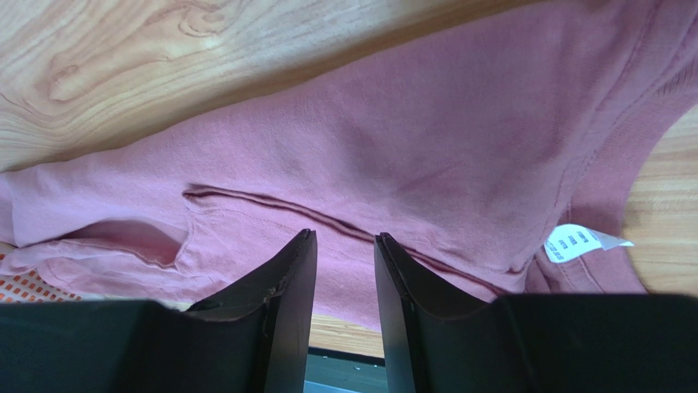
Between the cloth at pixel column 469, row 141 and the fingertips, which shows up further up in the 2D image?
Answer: In the 2D image, the cloth at pixel column 469, row 141 appears further up.
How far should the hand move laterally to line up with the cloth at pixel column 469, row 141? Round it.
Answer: Roughly 5 centimetres right.
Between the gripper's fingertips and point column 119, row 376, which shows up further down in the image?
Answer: In the image, point column 119, row 376 appears further down.
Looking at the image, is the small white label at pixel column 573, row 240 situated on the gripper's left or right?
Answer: Right, judging by the image.
